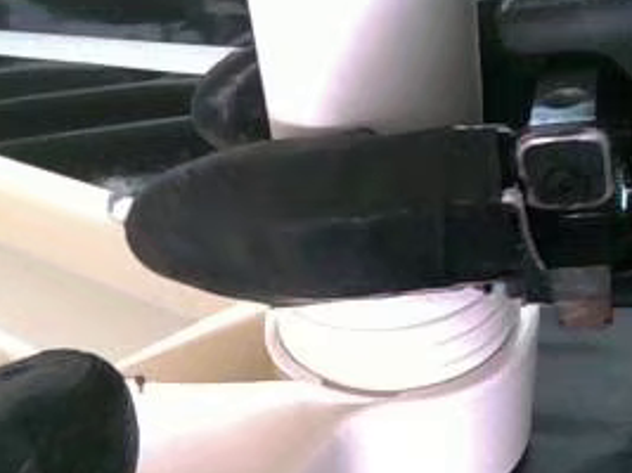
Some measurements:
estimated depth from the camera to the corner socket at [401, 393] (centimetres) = 18.2
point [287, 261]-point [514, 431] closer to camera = point [287, 261]
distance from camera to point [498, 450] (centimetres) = 19.3
